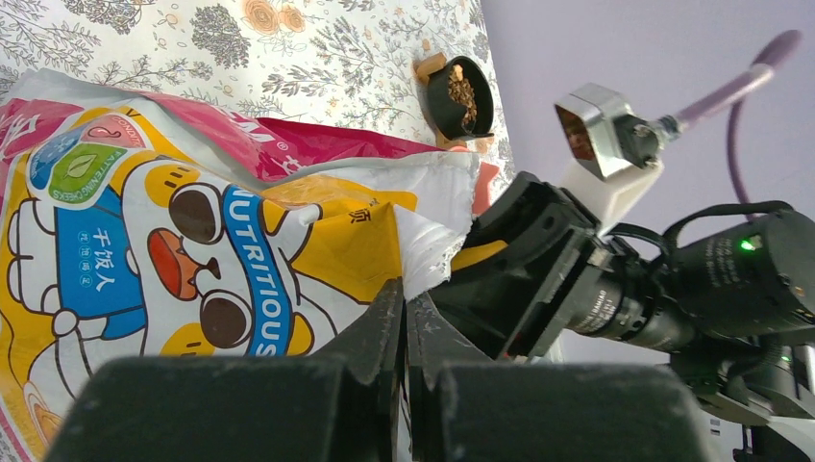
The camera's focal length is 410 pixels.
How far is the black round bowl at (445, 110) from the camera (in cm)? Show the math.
Physical size: about 12.6 cm
Opposite edges: (457, 57), (463, 138)
Size in pixels = sqrt((463 - 457)^2 + (138 - 57)^2) = 81 px
Distance = focal length * physical size / size in pixels = 410 * 12.6 / 81 = 63.8 cm
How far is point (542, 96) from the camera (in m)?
0.800
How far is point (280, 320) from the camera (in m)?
0.157
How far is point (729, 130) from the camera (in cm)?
64.4
